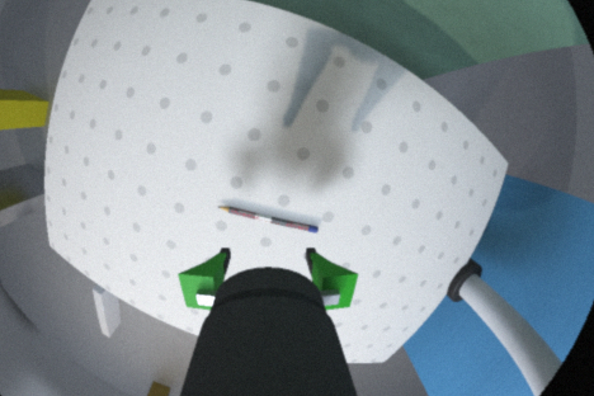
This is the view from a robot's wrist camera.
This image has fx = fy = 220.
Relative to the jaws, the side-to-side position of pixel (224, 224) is two inches to the left.
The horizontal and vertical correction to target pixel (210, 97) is two inches to the left and six inches up.
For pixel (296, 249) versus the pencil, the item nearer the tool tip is the pencil.
